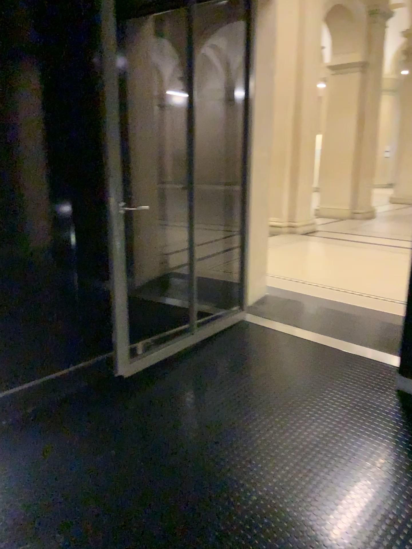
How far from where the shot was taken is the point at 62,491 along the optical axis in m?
2.01

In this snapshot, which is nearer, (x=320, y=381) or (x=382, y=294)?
(x=320, y=381)

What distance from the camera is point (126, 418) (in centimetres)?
250

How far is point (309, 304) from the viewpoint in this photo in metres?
4.16

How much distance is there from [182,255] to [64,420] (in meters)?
1.30

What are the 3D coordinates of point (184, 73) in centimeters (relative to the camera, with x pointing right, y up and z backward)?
(-13, 124, -289)

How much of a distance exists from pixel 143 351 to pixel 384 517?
168 centimetres

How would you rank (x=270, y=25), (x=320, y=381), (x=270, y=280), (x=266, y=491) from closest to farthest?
(x=266, y=491) < (x=320, y=381) < (x=270, y=25) < (x=270, y=280)

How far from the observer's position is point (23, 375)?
8.46 ft

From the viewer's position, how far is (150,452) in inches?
88.0

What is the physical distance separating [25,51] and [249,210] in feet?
7.42

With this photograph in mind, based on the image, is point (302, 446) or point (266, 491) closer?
point (266, 491)

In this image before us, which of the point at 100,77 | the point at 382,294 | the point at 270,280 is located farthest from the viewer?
the point at 270,280

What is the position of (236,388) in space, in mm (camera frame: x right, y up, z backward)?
(188, -727, -2771)

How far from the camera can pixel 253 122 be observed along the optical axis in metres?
3.90

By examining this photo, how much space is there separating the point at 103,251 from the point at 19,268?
20.8 inches

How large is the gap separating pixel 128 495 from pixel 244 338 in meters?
1.66

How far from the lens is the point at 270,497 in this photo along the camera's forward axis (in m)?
1.93

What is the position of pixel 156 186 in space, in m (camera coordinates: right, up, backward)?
(-0.33, 0.56, -3.10)

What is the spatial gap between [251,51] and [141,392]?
283 cm

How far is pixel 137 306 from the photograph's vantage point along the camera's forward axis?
122 inches

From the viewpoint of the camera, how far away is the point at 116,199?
9.06 feet

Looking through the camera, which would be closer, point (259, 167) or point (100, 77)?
point (100, 77)
